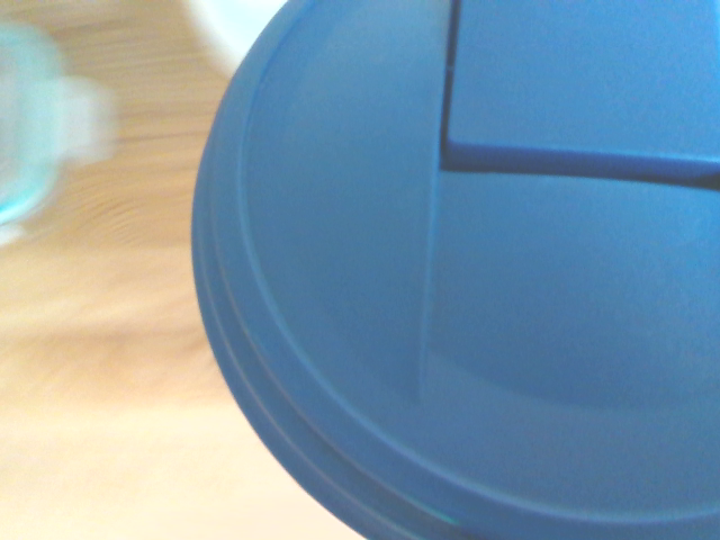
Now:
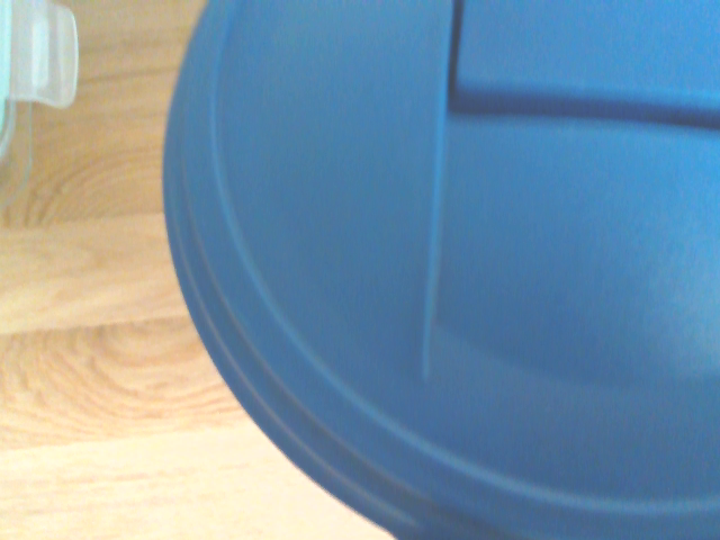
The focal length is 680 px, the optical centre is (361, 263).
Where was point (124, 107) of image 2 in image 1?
[149, 164]
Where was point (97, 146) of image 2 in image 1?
[125, 192]
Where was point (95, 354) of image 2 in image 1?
[105, 352]
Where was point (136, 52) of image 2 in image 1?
[164, 123]
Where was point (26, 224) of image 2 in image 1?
[61, 249]
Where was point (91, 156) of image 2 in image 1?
[120, 200]
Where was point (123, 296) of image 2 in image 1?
[131, 309]
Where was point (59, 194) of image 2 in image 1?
[92, 226]
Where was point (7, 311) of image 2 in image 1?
[42, 312]
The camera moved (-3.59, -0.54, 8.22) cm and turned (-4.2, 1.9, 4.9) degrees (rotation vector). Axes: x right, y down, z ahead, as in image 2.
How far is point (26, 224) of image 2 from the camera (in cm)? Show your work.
In image 1: (61, 249)
Lens distortion: small
Corrected for the turn = (61, 249) rotated by (4.2, -1.9, -4.9) degrees = (31, 226)
Disparity in x = 31 - 26 = 5 px, too small to triangulate
Depth ≈ 30.2 cm
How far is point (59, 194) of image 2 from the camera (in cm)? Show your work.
In image 1: (92, 226)
Lens distortion: small
Corrected for the turn = (92, 226) rotated by (4.2, -1.9, -4.9) degrees = (60, 200)
Disparity in y = 200 - 194 = 6 px, too small to triangulate
Depth ≈ 30.5 cm
